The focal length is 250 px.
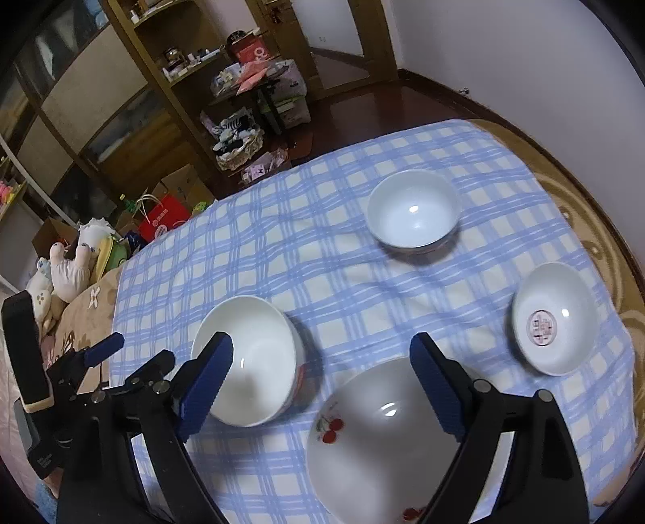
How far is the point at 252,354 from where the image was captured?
0.282 meters

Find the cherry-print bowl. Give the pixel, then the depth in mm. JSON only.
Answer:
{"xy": [383, 443], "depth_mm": 192}

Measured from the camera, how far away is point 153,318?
37.7 cm

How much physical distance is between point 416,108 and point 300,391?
1.709 metres

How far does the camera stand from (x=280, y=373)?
25.8 cm

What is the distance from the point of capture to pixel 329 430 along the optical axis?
20.0 centimetres

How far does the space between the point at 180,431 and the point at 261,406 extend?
22.0 cm

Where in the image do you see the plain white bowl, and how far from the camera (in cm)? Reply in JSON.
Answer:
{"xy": [250, 359], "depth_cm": 27.9}

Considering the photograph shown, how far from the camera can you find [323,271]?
0.298 m

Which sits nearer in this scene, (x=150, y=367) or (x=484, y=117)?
(x=150, y=367)

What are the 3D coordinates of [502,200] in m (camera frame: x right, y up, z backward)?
(0.250, 0.092, -0.269)

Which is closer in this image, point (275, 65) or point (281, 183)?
point (281, 183)

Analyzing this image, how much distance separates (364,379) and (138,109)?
1.566m

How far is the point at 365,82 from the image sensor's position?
5.206 ft

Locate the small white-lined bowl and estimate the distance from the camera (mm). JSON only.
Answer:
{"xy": [413, 210], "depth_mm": 291}

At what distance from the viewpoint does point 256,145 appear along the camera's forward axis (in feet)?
3.837

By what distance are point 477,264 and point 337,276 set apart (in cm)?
16.6

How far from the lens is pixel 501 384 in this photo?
6.80 inches

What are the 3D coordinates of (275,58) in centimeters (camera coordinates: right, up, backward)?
(-30.7, 136.8, -117.7)

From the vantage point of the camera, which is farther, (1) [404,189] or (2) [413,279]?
(1) [404,189]
